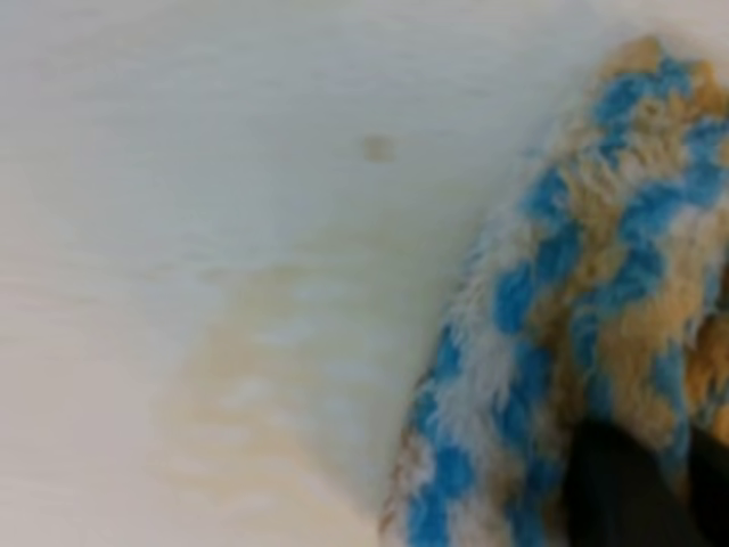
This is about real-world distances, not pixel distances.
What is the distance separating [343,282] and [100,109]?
70 mm

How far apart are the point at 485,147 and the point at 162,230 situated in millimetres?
79

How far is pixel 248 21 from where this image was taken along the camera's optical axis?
0.167 meters

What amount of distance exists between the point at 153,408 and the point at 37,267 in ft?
0.139

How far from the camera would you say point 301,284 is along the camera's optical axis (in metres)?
0.162

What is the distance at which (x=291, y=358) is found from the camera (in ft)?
0.528

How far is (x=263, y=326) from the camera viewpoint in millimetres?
161

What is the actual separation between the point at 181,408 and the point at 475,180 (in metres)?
0.087

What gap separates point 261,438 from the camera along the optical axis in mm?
160

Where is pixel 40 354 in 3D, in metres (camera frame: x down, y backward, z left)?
(0.014, -0.161, 0.072)

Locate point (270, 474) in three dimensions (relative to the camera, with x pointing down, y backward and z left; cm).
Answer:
(4.1, -15.9, 1.9)

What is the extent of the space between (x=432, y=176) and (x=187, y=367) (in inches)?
2.87

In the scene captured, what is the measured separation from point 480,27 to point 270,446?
111 mm

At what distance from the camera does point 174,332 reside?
161 millimetres

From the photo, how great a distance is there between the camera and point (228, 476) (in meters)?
0.159

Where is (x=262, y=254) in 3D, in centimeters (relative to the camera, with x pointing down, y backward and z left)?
(-0.9, -16.2, 2.1)

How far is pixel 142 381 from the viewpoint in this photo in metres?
0.160

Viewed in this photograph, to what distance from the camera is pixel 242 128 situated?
165 mm
